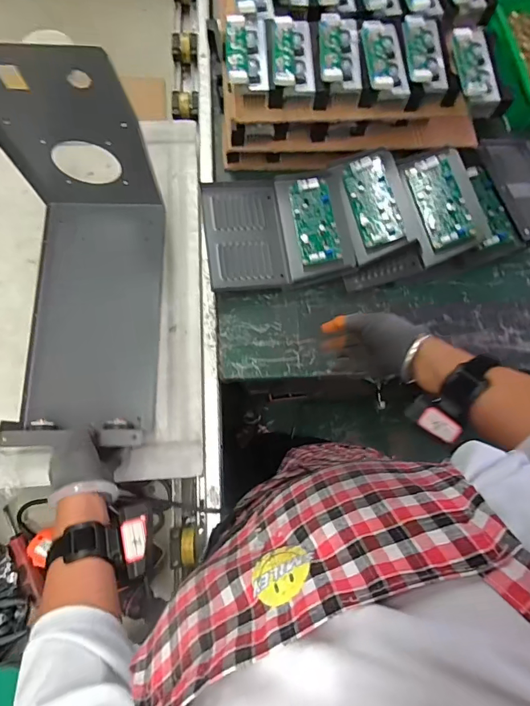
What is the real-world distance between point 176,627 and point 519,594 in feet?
0.630

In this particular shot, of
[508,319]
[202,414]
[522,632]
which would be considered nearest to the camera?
[522,632]

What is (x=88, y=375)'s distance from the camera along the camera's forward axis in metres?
0.631

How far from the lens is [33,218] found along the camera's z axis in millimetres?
682

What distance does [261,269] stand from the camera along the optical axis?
0.636 meters

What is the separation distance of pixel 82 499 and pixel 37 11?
1.088m

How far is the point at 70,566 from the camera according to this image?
0.401 meters

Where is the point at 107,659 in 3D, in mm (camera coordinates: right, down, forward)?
(-127, 247, 338)

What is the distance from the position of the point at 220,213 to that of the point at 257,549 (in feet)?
1.685

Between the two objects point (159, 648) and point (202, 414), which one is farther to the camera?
point (202, 414)

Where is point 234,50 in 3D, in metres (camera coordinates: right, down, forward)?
(-0.041, -0.411, 0.569)

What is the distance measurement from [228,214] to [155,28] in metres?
0.653

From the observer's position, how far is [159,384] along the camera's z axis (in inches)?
24.30

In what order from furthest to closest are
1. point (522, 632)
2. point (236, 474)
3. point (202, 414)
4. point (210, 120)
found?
point (236, 474)
point (210, 120)
point (202, 414)
point (522, 632)

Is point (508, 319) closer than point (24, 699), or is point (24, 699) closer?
point (24, 699)

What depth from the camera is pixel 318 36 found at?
0.592 metres

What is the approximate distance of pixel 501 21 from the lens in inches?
28.48

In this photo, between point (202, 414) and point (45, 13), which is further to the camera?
point (45, 13)

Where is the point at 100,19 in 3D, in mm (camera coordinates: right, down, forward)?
(-378, -765, 961)

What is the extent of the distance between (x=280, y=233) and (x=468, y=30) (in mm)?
378

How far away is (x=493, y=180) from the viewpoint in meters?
0.668

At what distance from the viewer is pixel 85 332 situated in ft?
2.110

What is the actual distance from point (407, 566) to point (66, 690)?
11.23 inches
